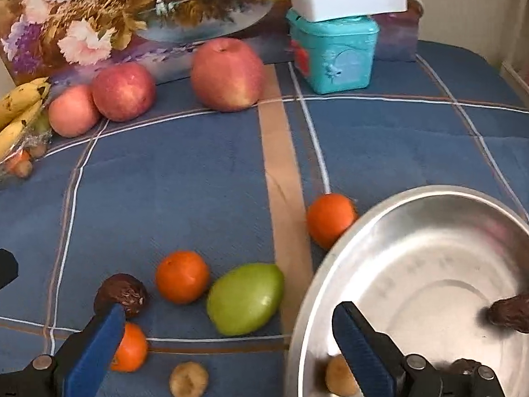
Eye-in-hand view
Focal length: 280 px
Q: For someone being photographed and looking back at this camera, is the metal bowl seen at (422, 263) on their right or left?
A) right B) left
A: B) left
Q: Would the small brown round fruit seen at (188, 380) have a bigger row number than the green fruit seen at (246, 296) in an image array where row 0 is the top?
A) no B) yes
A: B) yes
